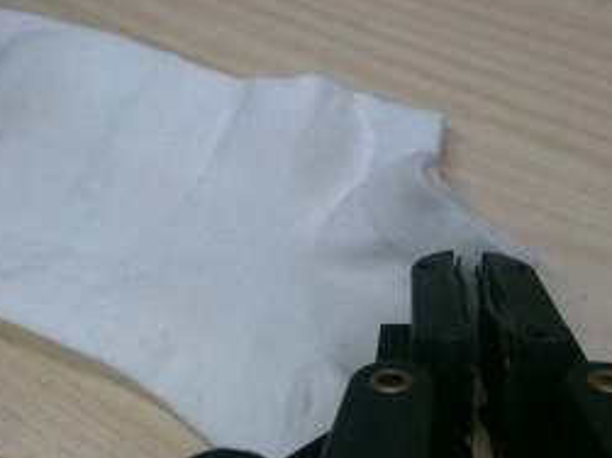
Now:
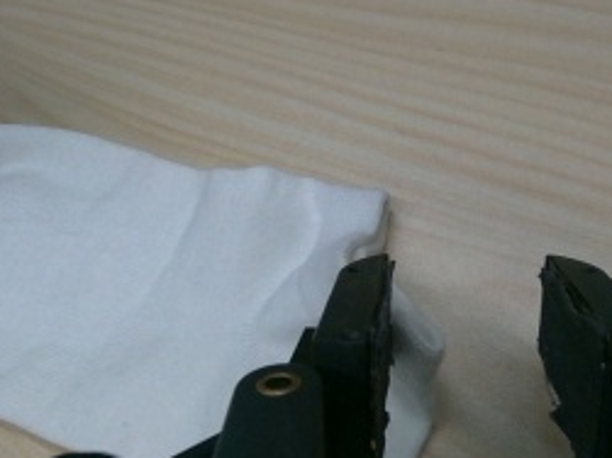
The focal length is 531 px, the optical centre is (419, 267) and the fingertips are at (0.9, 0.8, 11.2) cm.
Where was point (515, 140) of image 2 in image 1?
[546, 95]
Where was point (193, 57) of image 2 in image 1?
out of view
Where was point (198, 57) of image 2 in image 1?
out of view
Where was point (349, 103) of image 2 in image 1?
[372, 43]
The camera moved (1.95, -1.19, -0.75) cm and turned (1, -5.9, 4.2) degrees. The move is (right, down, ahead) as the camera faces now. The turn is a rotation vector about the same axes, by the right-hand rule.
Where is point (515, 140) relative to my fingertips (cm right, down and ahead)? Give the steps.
Match in image 1: (546, 95)
Lens distortion: small
Without the rotation = (546, 95) rotated by (-1, 5.9, -4.2) degrees = (591, 89)
Parallax in x = 591 − 515 = 76 px
Pixels from centre = 591 − 419 = 172 px
Depth = (focal length × move right − pixels from centre × move ahead) ÷ parallax = (531 × 1.95 − 172 × (-0.75)) ÷ 76 = (1035.45 − (-129)) ÷ 76 = 1164.45 ÷ 76 = 15.3 cm
Right of the camera = (x − centre x) × depth ÷ focal length = (515 − 419) × 15.3 ÷ 531 = 2.8 cm
Down from the camera = (y − centre y) × depth ÷ focal length = (140 − 267) × 15.3 ÷ 531 = -3.7 cm
Offset = (right, down, depth) − fingertips = (2.8, -3.7, 15.3) − (0.9, 0.8, 11.2) = (1.9, -4.5, 4.1) cm
Between the fingers? no
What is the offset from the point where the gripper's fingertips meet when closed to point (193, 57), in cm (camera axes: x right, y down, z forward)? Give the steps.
Match in image 1: out of view, so can't triangulate
Depth by eye ≈ 18.4 cm
Right of the camera = (x − centre x) × depth ÷ focal length = (193 − 419) × 18.4 ÷ 531 = -7.8 cm
Down from the camera = (y − centre y) × depth ÷ focal length = (57 − 267) × 18.4 ÷ 531 = -7.3 cm
Offset = (right, down, depth) − fingertips = (-7.8, -7.3, 18.4) − (0.9, 0.8, 11.2) = (-8.7, -8.1, 7.2) cm
Between the fingers? no
